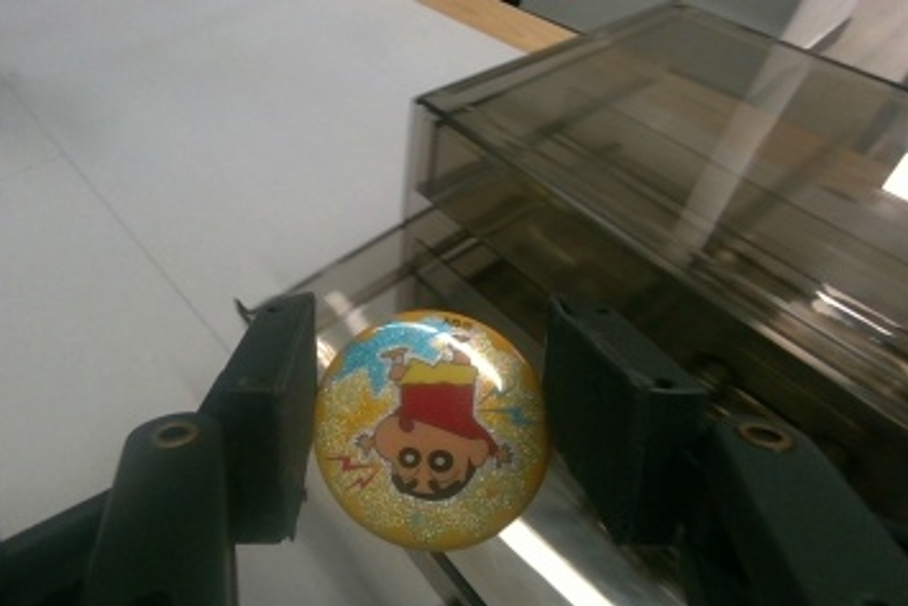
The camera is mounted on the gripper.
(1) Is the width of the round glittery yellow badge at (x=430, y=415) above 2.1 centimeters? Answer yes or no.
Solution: yes
